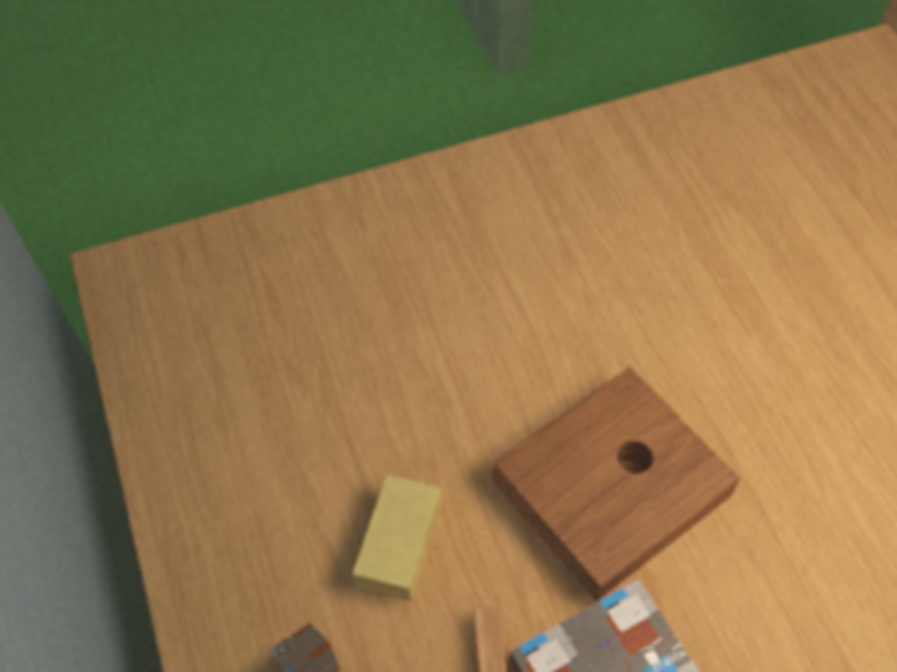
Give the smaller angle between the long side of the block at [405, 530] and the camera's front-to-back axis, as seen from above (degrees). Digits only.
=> 18
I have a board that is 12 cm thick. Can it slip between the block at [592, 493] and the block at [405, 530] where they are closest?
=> nope
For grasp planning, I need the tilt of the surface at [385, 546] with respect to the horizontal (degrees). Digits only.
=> 0
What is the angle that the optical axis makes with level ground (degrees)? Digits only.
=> 57
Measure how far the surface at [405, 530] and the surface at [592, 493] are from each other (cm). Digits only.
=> 18
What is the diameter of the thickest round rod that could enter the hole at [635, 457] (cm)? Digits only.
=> 4
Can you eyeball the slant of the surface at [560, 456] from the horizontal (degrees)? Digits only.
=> 0
